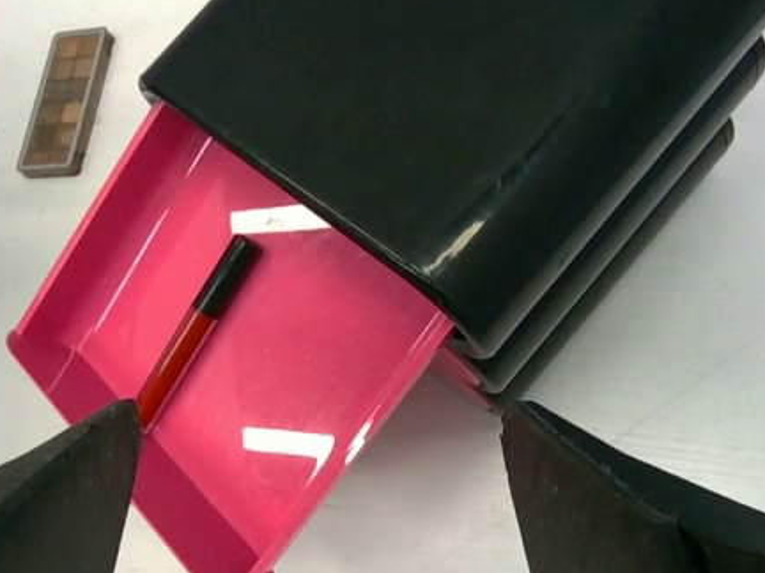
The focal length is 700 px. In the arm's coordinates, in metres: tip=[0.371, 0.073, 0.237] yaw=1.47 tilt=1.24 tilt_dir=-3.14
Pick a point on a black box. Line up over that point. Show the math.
Black box: pixel (494, 78)
Where the gripper would land: (457, 521)
Error right in the picture: about 0.046 m
Error up in the picture: about 0.132 m
Picture right, in the arm's axes = (cos(yaw), sin(yaw)) = (cos(1.47), sin(1.47)) = (0.101, 0.995)
Picture up, in the arm's axes = (-sin(yaw), cos(yaw)) = (-0.995, 0.101)
Move = error right * picture right + error up * picture up = 0.046 * (0.101, 0.995) + 0.132 * (-0.995, 0.101) = (-0.127, 0.059) m
New position = tip + move = (0.371, 0.073) + (-0.127, 0.059) = (0.244, 0.132) m
Length of the move = sqrt((-0.127)^2 + 0.059^2) = 0.140 m
Lined up before the move (within 0.02 m)? 0.140 >= 0.02, so no
